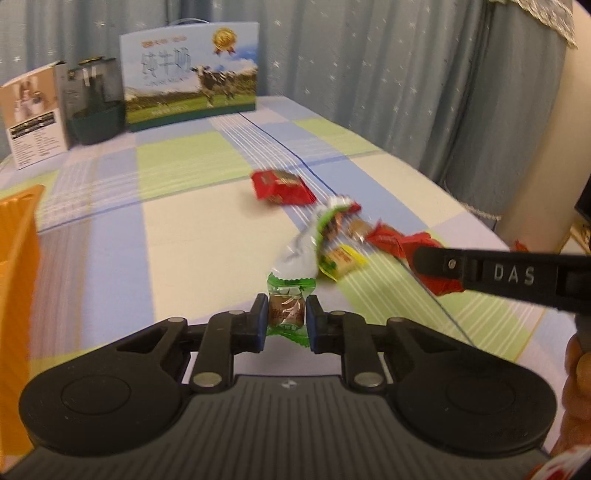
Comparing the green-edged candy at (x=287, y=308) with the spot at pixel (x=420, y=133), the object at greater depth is the spot at pixel (x=420, y=133).
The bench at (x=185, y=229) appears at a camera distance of 26.2 cm.
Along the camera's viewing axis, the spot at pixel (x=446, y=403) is 4.6 cm out.
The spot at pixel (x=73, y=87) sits 33.5 cm from the camera.
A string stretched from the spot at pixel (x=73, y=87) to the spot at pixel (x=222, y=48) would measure 30.2 cm.
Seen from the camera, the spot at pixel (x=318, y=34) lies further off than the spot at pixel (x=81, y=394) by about 62.8 cm.
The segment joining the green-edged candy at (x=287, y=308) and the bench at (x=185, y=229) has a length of 16.6 cm.
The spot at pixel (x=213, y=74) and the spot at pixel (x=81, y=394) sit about 56.2 cm from each other.
